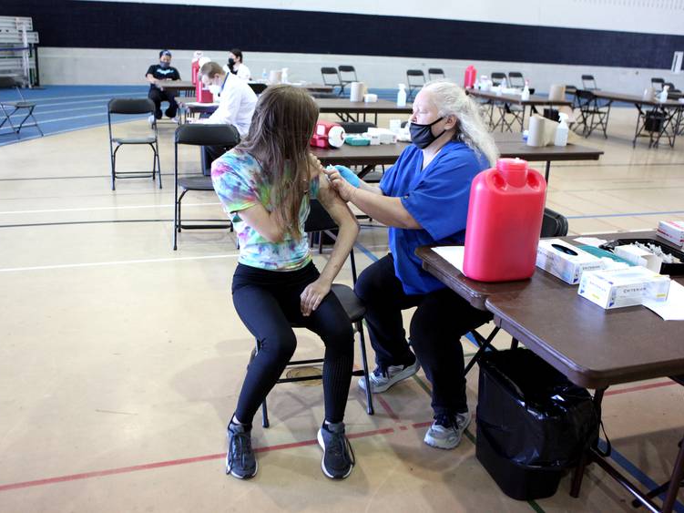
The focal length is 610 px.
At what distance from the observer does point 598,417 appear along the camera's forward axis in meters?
2.36

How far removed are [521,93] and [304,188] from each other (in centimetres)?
915

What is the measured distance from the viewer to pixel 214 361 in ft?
10.5

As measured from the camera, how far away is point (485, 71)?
1795 cm

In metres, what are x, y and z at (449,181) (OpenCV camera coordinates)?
(0.42, -0.29, 2.40)

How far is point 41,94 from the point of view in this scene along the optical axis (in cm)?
1342

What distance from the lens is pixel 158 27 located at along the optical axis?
1491 centimetres

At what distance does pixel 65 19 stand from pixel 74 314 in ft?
42.7

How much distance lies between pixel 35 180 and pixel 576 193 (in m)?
6.12

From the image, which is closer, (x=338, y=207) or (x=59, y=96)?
(x=338, y=207)

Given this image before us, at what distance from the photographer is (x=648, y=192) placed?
7414 millimetres

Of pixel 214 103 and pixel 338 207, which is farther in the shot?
pixel 214 103

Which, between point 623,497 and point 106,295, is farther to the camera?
point 106,295

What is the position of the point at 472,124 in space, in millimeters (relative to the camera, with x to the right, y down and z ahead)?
(538, -545, 2529)

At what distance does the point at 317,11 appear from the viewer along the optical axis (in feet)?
51.9

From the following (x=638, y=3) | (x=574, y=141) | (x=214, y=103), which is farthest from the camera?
(x=638, y=3)

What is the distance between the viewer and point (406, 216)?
2.44m

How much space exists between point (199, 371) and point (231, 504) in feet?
3.25

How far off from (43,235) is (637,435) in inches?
176

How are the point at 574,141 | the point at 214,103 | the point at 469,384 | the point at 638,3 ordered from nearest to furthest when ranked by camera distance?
the point at 469,384
the point at 214,103
the point at 574,141
the point at 638,3

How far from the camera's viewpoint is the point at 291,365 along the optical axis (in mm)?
3136

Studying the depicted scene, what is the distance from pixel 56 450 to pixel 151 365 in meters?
0.71

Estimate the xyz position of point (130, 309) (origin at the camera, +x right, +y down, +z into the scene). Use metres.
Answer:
(-1.28, 0.32, 3.74)
